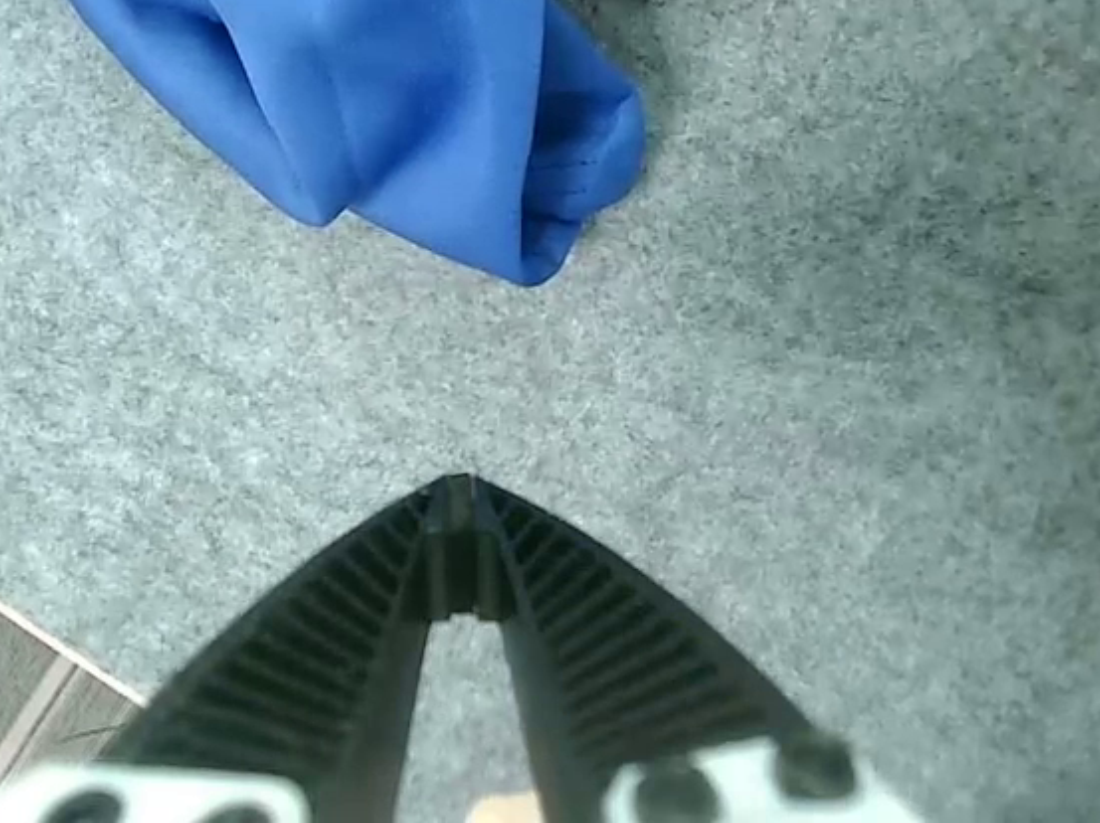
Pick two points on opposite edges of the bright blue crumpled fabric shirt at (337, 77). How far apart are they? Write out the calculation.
Physical span ≈ 11.5 cm
Edges: (136, 77), (625, 77)
Apparent span = 625 − 136 = 489 px
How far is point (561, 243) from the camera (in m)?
0.213
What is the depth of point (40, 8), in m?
0.233
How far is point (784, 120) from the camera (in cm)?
22.3
